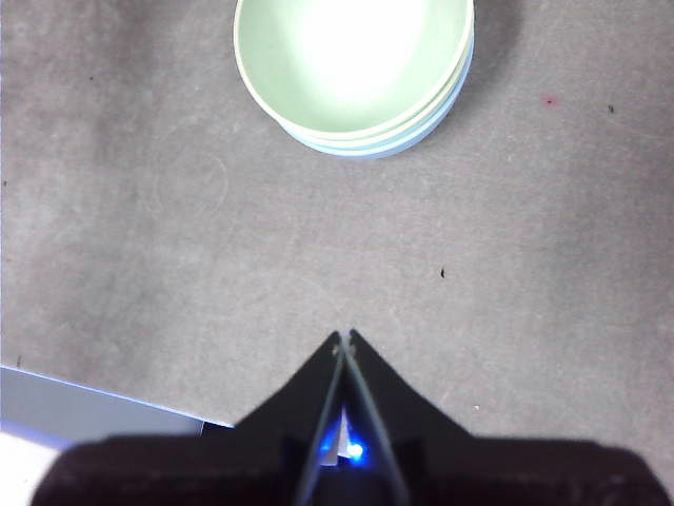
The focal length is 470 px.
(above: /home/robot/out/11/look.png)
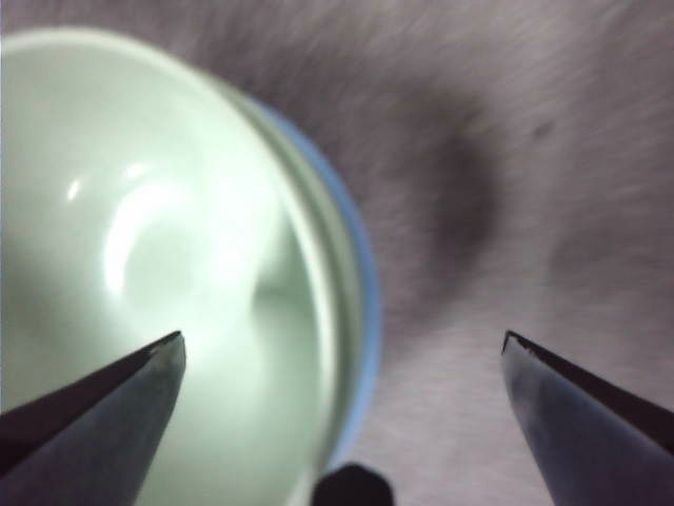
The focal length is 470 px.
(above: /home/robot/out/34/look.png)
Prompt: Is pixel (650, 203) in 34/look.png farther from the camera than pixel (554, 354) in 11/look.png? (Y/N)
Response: N

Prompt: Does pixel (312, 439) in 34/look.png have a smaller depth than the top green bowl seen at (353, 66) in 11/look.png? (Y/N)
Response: Y

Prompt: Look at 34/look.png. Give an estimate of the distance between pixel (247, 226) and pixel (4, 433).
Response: about 110 mm

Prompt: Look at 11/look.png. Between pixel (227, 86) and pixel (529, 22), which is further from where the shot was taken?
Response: pixel (227, 86)

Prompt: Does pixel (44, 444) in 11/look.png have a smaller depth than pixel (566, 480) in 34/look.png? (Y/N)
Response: N

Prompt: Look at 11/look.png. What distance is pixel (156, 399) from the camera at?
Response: about 357 mm

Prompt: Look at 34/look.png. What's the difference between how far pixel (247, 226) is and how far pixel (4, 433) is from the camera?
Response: about 101 mm

